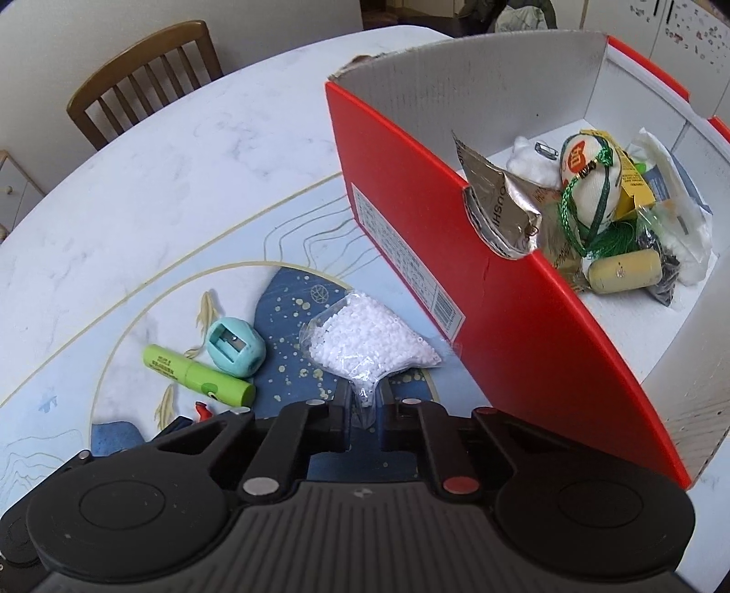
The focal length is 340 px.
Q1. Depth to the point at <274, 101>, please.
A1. Depth: 0.314 m.

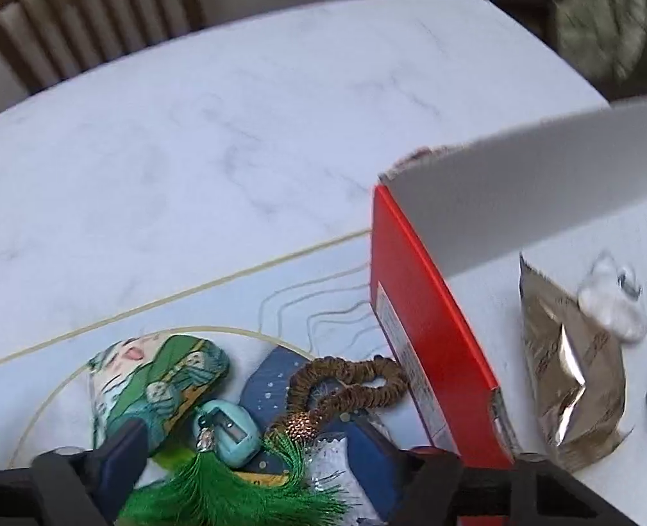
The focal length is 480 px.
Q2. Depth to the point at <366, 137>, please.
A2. Depth: 0.352 m.

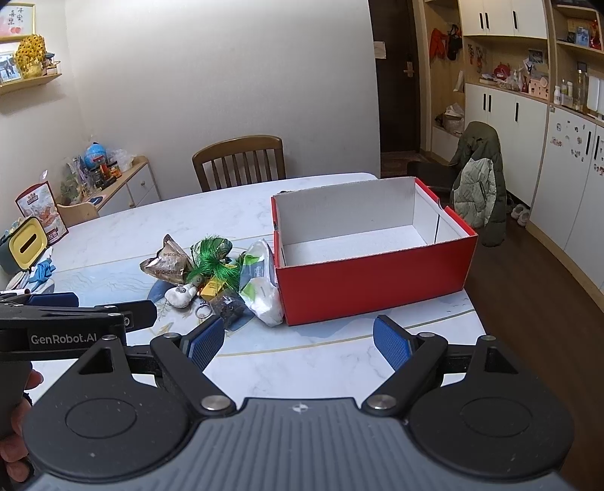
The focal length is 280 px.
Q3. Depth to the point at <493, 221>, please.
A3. Depth: 1.179 m.

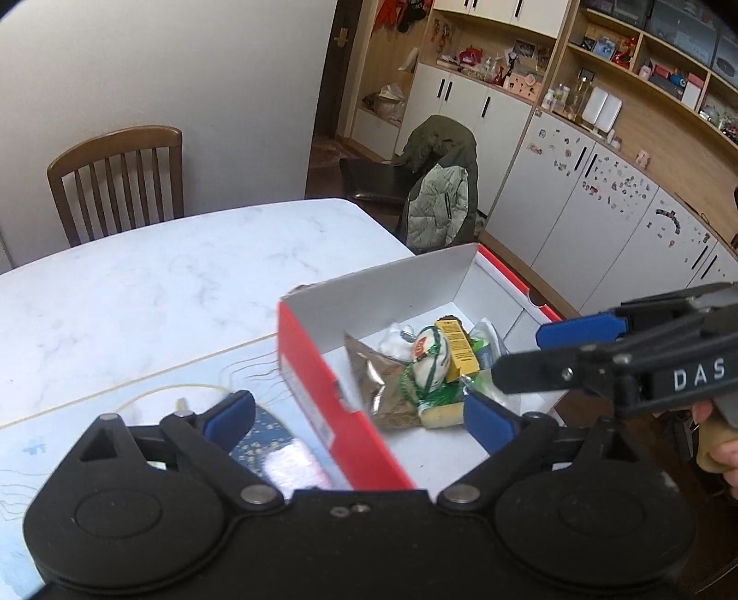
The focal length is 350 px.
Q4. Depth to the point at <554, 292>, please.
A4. Depth: 1.803 m.

